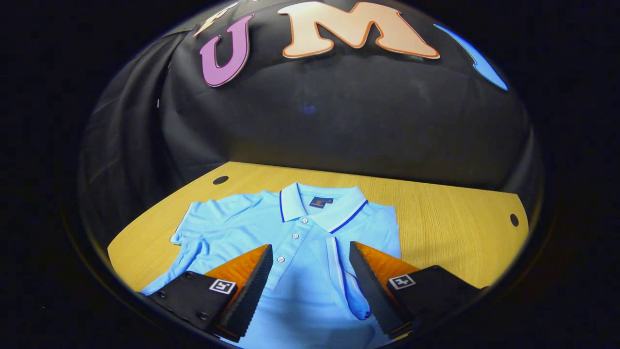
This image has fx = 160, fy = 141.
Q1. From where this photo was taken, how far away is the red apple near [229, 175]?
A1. This photo doesn't show any red apple.

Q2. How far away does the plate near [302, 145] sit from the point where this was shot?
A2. I can't spot any plate.

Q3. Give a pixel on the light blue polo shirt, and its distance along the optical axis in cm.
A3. [300, 237], 22.1 cm

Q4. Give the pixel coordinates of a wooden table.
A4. [436, 218]

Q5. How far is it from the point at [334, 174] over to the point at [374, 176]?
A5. roughly 10.6 cm

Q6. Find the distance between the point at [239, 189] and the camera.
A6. roughly 38.2 cm

